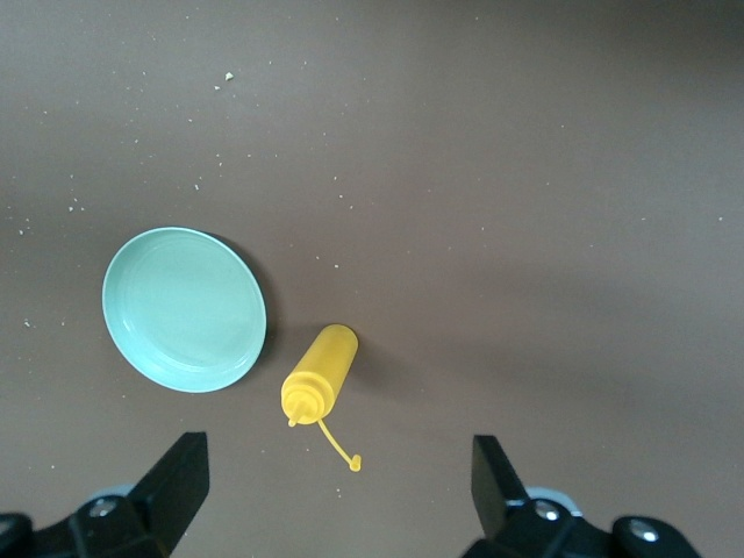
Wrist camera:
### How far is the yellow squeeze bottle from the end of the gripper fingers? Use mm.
227mm

